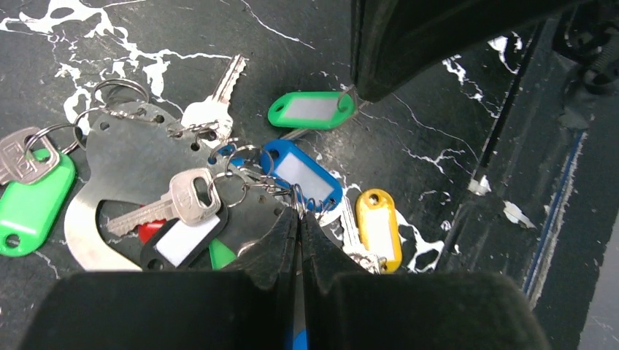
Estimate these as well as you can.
- Need the yellow tag @ (379, 233)'s length.
- ~3.8 cm.
- Quick check: the yellow tag @ (379, 233) wider than 1 cm?
- Yes.
- From this vantage point, how far off is the light-looking green key tag @ (301, 109)?
- ~15.4 cm.
- Where along the depth axis is the yellow tag @ (379, 233), counting from the camera?
- ~17.9 cm.
